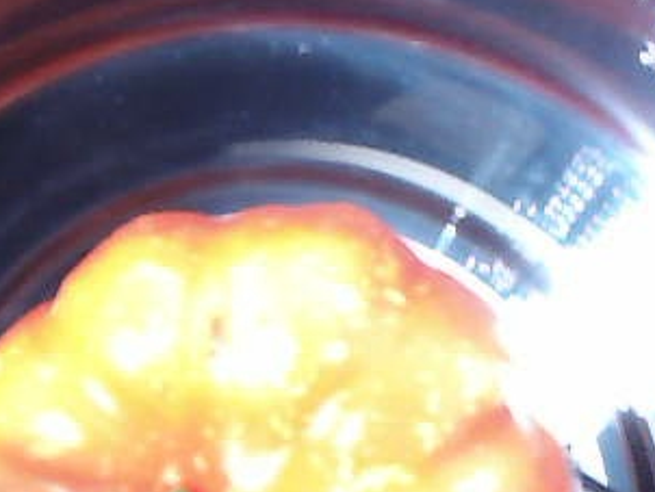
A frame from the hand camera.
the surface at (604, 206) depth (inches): 7
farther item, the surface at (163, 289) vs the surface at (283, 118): surface at (283, 118)
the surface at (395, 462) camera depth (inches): 4
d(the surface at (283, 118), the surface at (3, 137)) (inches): 2
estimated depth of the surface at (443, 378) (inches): 4
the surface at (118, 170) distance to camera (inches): 7
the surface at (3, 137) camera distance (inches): 7
